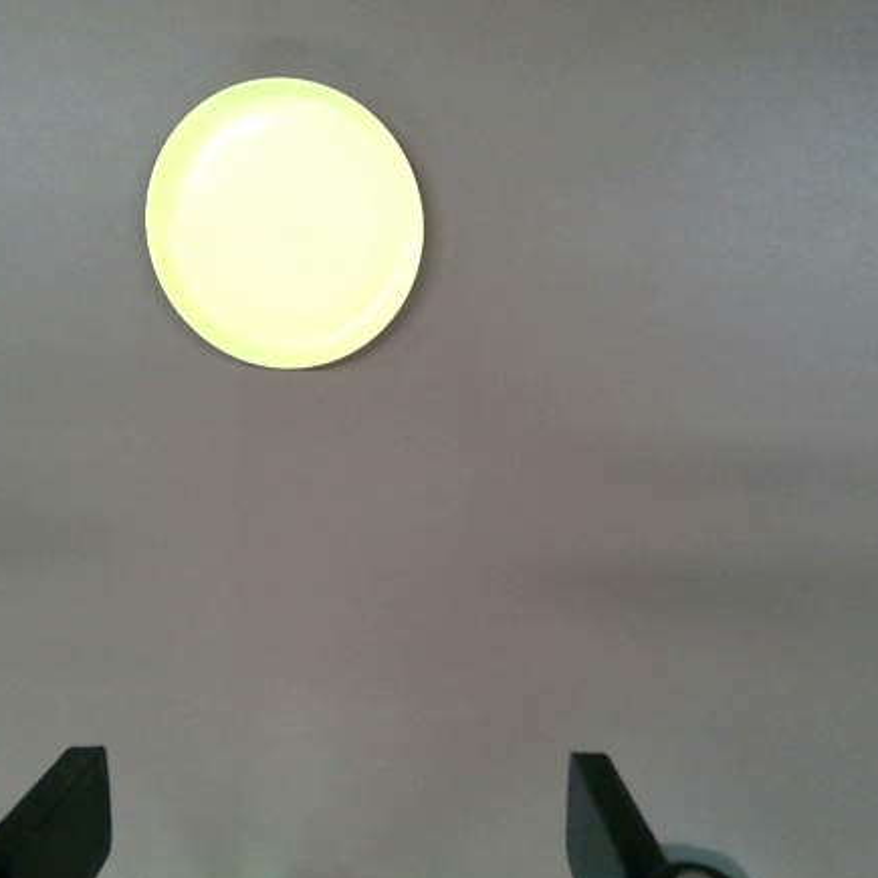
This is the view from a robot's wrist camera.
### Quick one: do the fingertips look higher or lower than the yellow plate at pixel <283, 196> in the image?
Lower.

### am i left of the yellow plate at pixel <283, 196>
No.

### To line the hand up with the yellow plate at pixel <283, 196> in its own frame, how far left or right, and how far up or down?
Left 6.3 centimeters; up 21.3 centimeters.

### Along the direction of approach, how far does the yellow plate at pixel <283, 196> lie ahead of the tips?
Roughly 39.0 centimeters.

